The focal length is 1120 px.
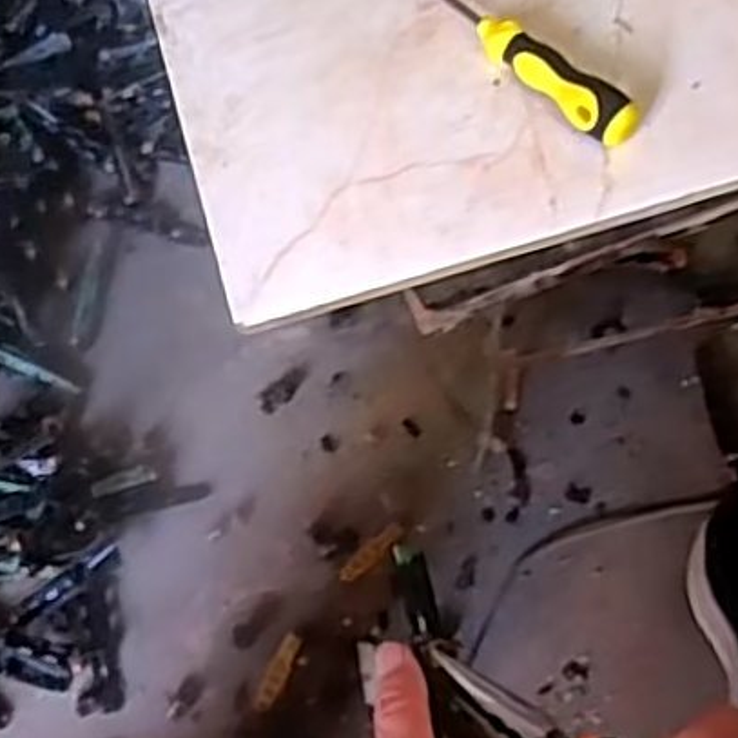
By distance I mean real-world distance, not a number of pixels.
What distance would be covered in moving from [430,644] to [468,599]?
42.6 cm

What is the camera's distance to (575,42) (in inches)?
19.75

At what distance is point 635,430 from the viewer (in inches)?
35.31

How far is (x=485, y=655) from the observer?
0.831 metres

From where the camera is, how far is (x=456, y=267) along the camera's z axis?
46.7 cm

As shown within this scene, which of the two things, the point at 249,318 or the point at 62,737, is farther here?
the point at 62,737

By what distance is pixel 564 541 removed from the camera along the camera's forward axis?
2.836 feet

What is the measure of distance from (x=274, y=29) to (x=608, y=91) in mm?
156

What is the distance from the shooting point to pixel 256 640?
83.8cm

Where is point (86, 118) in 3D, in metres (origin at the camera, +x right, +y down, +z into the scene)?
(-0.255, -0.226, 1.007)

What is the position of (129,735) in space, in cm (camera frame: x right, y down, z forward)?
(-17.7, 27.1, 82.5)

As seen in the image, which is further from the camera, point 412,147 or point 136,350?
point 136,350

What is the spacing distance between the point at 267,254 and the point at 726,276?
56.4 cm

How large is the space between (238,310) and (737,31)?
10.05 inches

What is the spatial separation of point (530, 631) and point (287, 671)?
0.606 ft

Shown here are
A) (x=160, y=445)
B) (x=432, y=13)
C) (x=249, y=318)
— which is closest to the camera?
(x=249, y=318)

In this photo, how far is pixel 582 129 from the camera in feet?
1.548

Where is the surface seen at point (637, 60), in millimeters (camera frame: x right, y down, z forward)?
(120, -137, 496)

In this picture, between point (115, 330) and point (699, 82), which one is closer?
point (699, 82)

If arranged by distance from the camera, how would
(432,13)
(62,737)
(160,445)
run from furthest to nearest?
(160,445) → (62,737) → (432,13)

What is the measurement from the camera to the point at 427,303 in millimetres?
472

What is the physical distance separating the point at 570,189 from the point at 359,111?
0.327 feet

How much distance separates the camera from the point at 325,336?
37.55 inches
